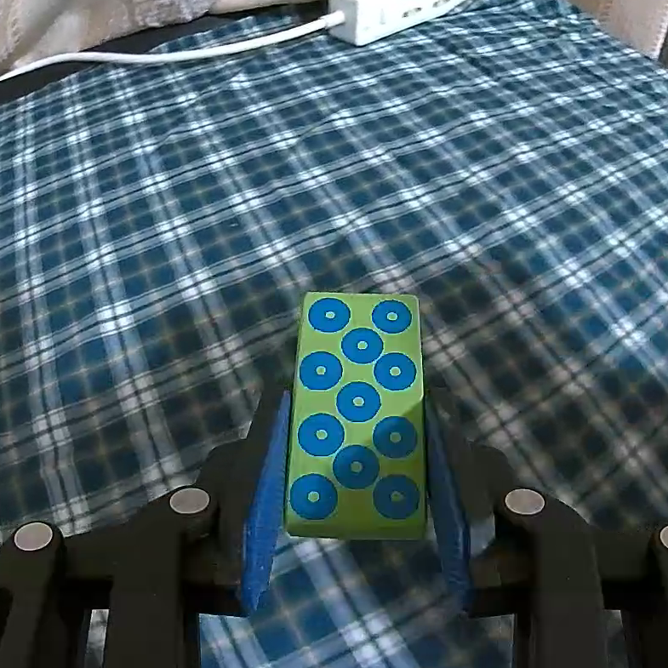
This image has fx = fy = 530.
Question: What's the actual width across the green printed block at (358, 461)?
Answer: That'd be about 2.9 cm.

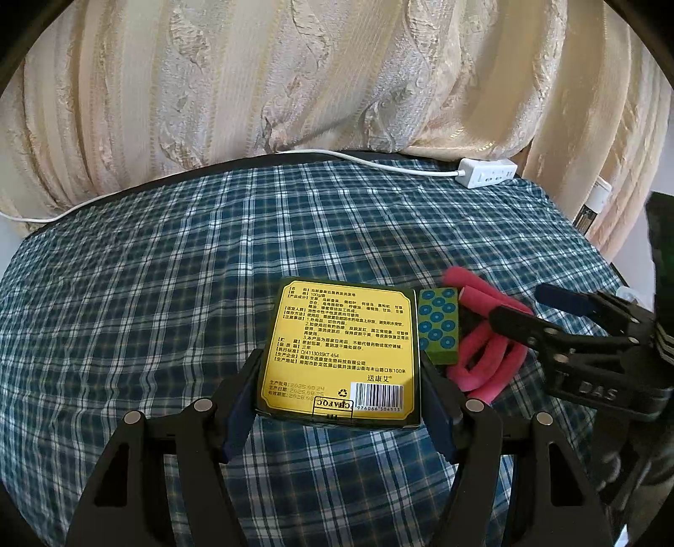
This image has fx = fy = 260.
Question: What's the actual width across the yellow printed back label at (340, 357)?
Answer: That'd be about 6.0 cm.

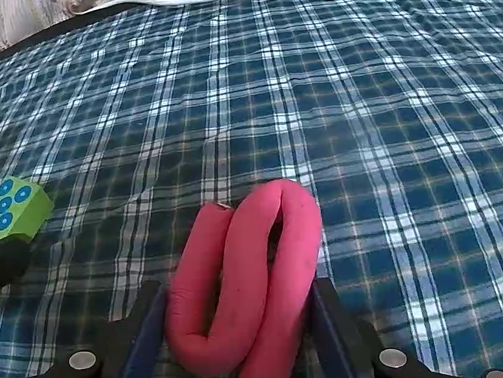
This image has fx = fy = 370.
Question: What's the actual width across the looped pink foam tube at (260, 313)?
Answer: That'd be about 4.4 cm.

